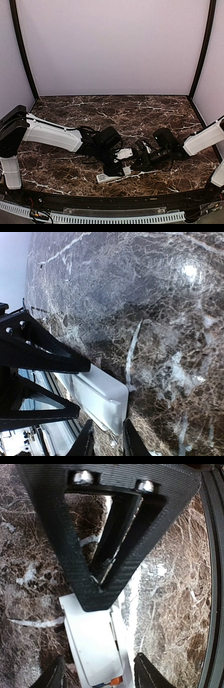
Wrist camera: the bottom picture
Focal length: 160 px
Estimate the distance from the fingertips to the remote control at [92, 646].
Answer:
approx 1.3 centimeters
